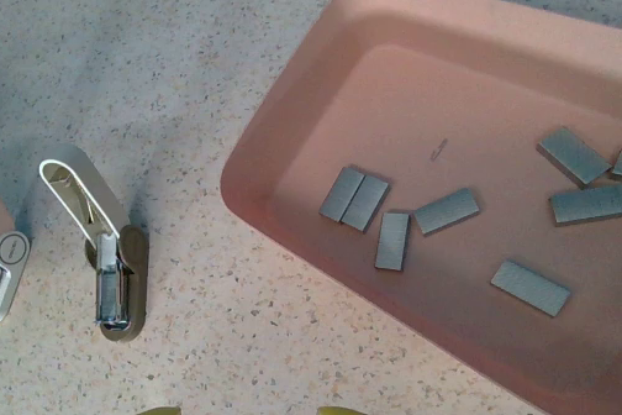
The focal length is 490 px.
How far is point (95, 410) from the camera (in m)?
0.279
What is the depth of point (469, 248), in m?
0.213
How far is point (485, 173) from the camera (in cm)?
21.8
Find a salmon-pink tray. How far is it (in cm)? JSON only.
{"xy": [270, 187], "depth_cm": 25.8}
